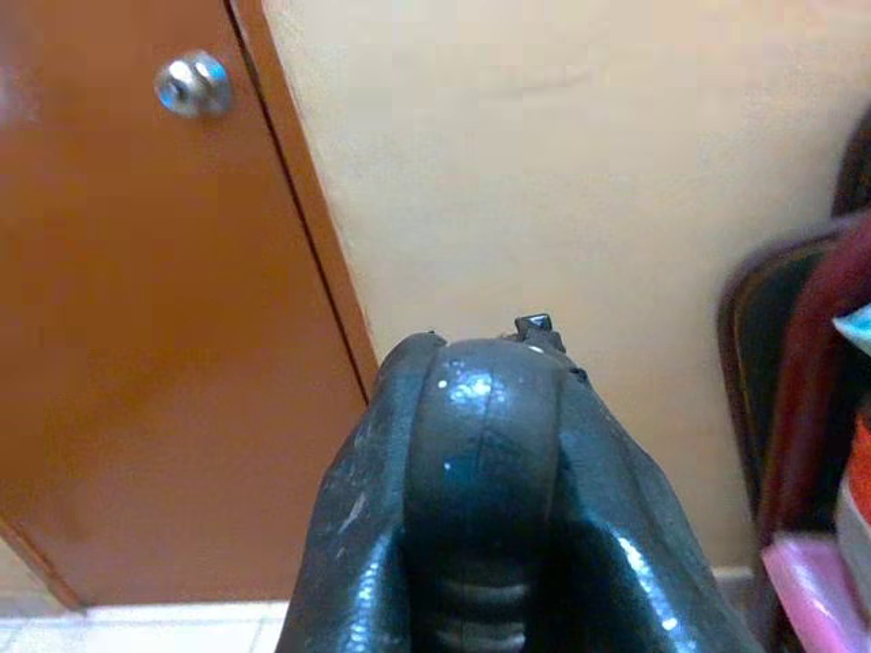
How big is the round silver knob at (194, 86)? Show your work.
Physical size ~ 7.3 cm
Opposite edges: (157, 95), (227, 79)
Size in the image = sqrt((227 - 157)**2 + (95 - 79)**2) = 72 px
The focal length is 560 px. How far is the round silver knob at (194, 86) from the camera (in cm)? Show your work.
Distance from the camera = focal length * physical size / size in the image = 560 * 7.3 / 72 = 56.8 cm
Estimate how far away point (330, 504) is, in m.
0.065
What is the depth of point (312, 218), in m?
0.632
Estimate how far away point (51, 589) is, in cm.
110.3
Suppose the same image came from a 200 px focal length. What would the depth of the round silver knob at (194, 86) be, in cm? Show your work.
Distance from the camera = focal length * physical size / size in the image = 200 * 7.3 / 72 = 20.3 cm
